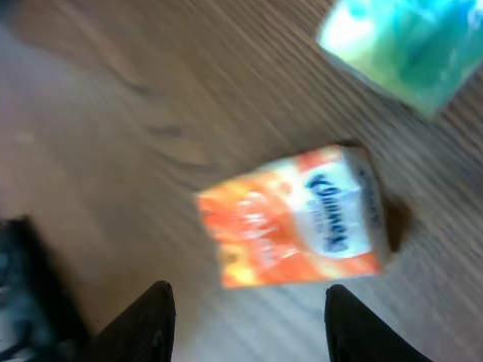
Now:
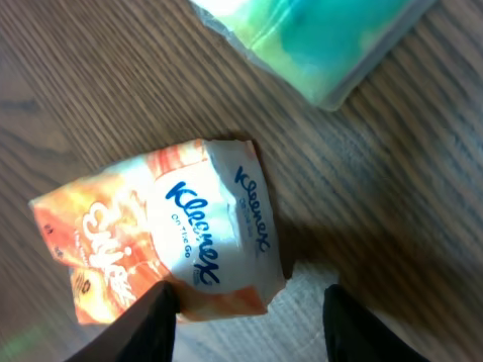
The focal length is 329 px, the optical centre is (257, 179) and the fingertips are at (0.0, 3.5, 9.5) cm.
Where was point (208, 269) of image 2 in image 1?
[337, 240]
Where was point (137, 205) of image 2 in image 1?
[284, 193]
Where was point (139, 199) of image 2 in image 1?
[286, 189]
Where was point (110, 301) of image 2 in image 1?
[255, 266]
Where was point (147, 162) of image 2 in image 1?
[293, 161]
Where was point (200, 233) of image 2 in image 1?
[331, 213]
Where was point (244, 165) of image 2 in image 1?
[362, 164]
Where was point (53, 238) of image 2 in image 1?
[212, 219]
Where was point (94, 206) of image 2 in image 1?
[249, 194]
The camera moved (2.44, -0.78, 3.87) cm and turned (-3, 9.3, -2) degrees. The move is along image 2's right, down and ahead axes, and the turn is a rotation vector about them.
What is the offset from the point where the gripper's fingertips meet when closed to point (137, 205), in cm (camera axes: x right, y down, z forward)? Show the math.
In image 1: (284, 193)
Lens distortion: small
With the camera's turn undone = (284, 193) rotated by (3, -9.3, 2) degrees = (230, 176)
Disparity in x = 230 - 137 = 93 px
Pixels from centre = 230 - 257 = -27 px
Depth = (focal length * move right - pixels from centre * move ahead) / disparity = (329 * 2.44 - (-27) * 3.87) / 93 = (802.76 - (-104.49)) / 93 = 907.25 / 93 = 9.8 cm
Right of the camera = (x - centre x) * depth / focal length = (137 - 257) * 9.8 / 329 = -3.6 cm
Down from the camera = (y - centre y) * depth / focal length = (205 - 179) * 9.8 / 329 = 0.8 cm
Offset = (right, down, depth) - fingertips = (-3.6, 0.8, 9.8) - (0.0, 3.5, 9.5) = (-3.6, -2.7, 0.3) cm
Would closing now pinch that exact spot? no
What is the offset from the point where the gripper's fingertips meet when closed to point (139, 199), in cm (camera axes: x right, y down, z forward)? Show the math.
In image 1: (286, 189)
Lens distortion: small
With the camera's turn undone = (286, 189) rotated by (3, -9.3, 2) degrees = (232, 172)
Disparity in x = 232 - 139 = 93 px
Pixels from centre = 232 - 257 = -25 px
Depth = (focal length * move right - pixels from centre * move ahead) / disparity = (329 * 2.44 - (-25) * 3.87) / 93 = (802.76 - (-96.75)) / 93 = 899.51 / 93 = 9.7 cm
Right of the camera = (x - centre x) * depth / focal length = (139 - 257) * 9.7 / 329 = -3.5 cm
Down from the camera = (y - centre y) * depth / focal length = (199 - 179) * 9.7 / 329 = 0.6 cm
Offset = (right, down, depth) - fingertips = (-3.5, 0.6, 9.7) - (0.0, 3.5, 9.5) = (-3.5, -2.9, 0.2) cm
Would closing now pinch that exact spot? no
